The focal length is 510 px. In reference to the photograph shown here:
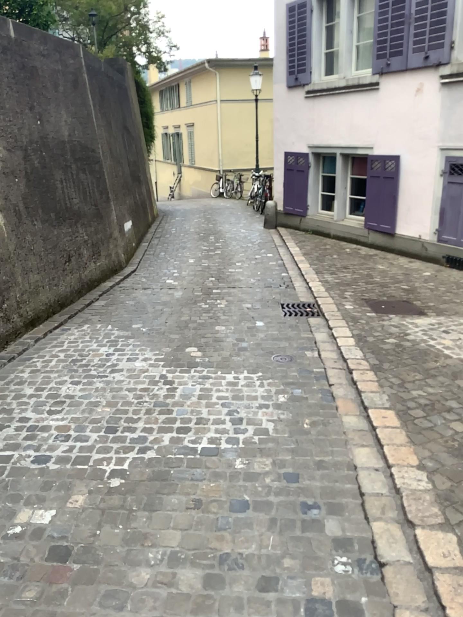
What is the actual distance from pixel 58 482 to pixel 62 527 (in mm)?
332

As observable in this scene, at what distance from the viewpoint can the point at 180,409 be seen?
312 cm

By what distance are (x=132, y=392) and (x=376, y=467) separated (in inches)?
63.0

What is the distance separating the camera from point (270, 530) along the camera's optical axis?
2.13 meters

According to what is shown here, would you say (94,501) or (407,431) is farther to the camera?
(407,431)

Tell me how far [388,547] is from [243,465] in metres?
0.79

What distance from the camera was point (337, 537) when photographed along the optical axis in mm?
2090

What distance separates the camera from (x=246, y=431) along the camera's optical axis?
288cm

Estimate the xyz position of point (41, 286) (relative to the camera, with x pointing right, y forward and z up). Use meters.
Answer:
(-1.75, 4.72, 0.14)

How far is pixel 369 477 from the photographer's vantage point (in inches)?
96.7

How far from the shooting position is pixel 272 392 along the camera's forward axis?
335 centimetres

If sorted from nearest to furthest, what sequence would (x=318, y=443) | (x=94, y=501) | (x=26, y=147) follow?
1. (x=94, y=501)
2. (x=318, y=443)
3. (x=26, y=147)

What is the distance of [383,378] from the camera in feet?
11.4

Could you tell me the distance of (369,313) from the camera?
4.91 meters

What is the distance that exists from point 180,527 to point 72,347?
7.60 ft

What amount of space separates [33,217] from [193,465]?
10.1ft

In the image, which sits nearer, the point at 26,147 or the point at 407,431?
the point at 407,431

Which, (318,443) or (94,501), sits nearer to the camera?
(94,501)

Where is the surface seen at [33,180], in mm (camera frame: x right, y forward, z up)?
(-1820, 4715, 1119)

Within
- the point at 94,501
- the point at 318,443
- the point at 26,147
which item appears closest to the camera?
the point at 94,501

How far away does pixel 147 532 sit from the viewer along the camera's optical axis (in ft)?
6.91

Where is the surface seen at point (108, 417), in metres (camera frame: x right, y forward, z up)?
(-0.72, 3.02, -0.68)

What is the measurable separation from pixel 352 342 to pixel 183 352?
136cm
